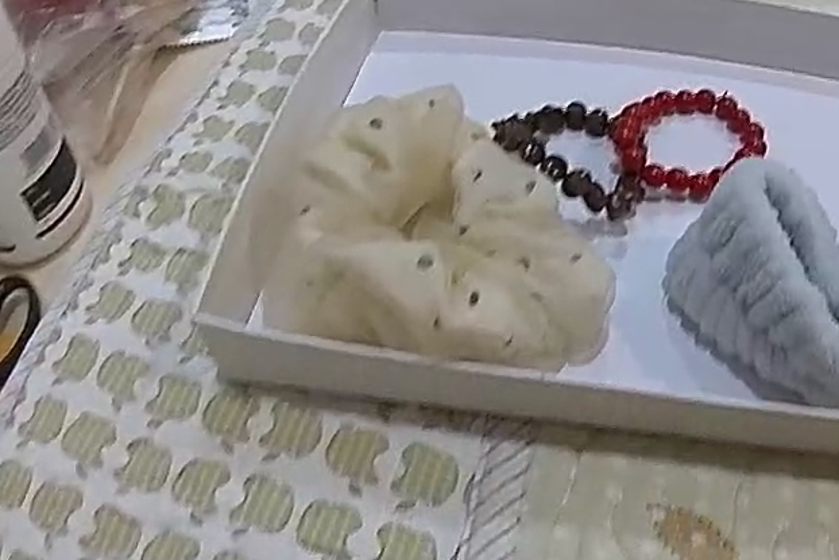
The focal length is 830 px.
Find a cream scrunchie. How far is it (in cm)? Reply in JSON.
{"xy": [424, 242], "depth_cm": 23.7}
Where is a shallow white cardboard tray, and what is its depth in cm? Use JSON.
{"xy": [835, 89], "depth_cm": 34.6}
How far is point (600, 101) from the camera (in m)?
0.335
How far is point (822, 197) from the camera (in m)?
0.307
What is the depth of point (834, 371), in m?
0.224
